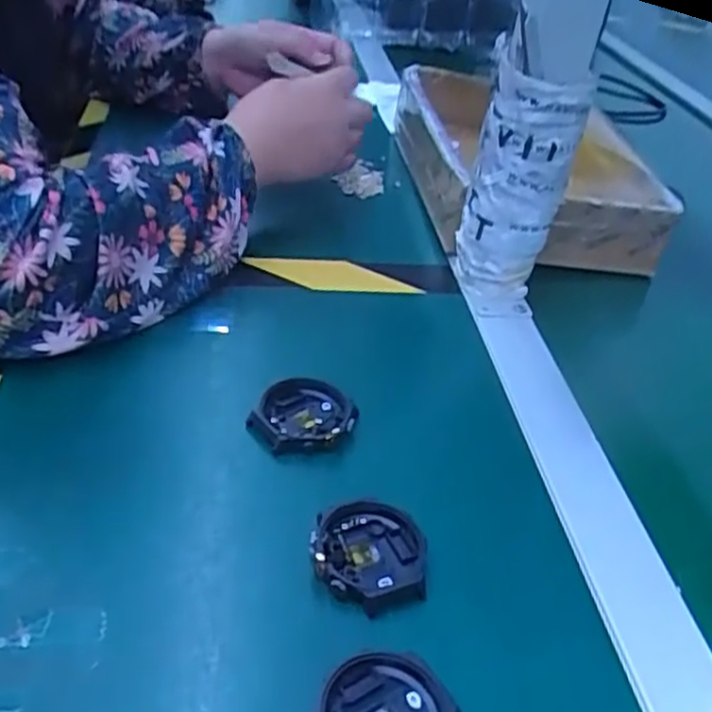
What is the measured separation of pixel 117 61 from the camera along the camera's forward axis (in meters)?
0.734

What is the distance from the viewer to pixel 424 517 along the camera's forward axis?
1.660 ft

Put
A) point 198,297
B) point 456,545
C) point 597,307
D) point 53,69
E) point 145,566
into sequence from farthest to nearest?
1. point 53,69
2. point 597,307
3. point 456,545
4. point 198,297
5. point 145,566

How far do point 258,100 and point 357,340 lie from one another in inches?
8.05

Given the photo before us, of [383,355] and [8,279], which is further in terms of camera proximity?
[383,355]

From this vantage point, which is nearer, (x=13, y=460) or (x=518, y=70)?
(x=13, y=460)

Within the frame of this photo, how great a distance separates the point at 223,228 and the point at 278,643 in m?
0.280

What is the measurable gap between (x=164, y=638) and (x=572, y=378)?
0.451 m

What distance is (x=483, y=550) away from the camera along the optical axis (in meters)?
0.522

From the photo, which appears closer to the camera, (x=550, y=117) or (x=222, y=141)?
(x=550, y=117)

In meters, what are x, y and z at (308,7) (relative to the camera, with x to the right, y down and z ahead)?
(-0.084, -0.617, 1.295)

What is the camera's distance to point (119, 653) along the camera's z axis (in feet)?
0.920

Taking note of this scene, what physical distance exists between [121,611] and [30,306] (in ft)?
0.570

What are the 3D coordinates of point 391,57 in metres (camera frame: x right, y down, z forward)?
(0.050, -0.424, 1.040)

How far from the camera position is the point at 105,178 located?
16.93 inches

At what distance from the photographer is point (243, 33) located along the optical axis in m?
0.674

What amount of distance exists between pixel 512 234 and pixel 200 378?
0.220m

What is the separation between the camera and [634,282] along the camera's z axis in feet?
1.956

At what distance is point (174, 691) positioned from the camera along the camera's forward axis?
0.270 metres

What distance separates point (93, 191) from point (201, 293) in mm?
98

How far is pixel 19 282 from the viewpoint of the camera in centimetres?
37.1

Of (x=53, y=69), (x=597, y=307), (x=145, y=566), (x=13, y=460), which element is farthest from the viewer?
(x=53, y=69)

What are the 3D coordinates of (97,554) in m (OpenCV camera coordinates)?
(-0.110, 0.085, 0.313)
